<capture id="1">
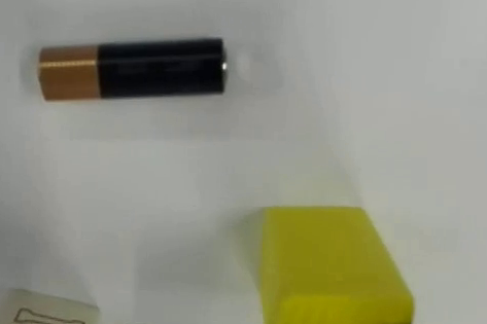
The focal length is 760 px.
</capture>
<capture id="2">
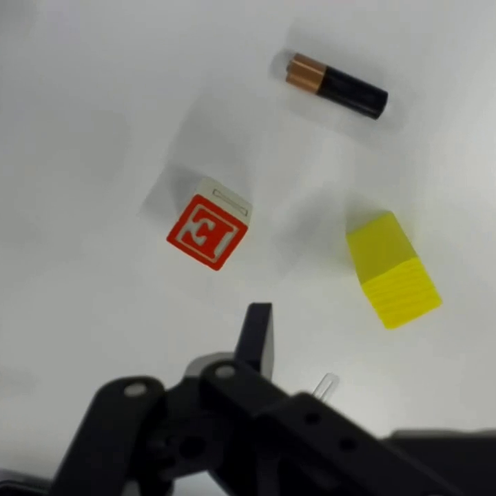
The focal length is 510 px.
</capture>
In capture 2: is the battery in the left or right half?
Right
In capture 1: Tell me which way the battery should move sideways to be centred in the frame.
Right
